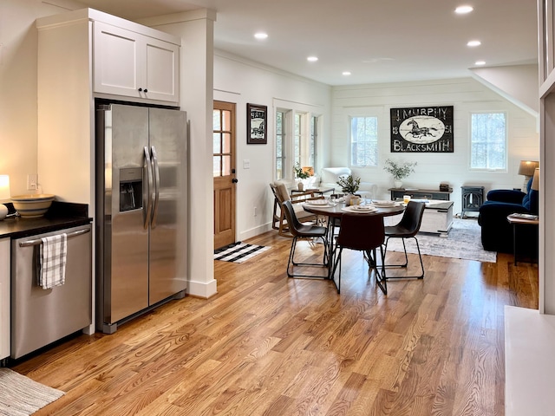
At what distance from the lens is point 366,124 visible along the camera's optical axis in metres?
9.81

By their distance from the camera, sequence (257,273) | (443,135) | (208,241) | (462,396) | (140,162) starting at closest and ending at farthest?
(462,396) → (140,162) → (208,241) → (257,273) → (443,135)

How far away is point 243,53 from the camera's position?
6.21 meters

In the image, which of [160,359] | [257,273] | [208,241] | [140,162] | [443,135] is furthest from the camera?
[443,135]

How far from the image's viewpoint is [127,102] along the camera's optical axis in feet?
11.9

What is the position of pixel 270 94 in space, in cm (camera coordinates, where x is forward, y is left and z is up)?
(732, 10, 183)

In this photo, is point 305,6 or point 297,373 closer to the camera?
point 297,373

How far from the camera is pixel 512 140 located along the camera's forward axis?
8430mm

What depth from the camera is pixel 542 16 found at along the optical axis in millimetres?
1297

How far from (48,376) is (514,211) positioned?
5332 millimetres

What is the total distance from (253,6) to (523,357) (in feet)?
12.4

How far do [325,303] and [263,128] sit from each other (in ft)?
12.4

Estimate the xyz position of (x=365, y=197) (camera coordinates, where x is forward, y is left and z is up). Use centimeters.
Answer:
(903, -174, 21)

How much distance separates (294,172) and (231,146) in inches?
76.9

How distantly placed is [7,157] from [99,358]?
5.21 feet

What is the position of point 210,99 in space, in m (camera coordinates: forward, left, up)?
(4.04, 0.59, 0.96)

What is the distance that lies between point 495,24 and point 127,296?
4.45m

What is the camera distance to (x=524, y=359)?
110cm

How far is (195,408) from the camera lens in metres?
2.38

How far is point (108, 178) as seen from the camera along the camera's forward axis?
325 centimetres

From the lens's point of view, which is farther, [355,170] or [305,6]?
[355,170]

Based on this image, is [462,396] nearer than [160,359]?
Yes

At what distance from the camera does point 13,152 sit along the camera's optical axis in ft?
10.9
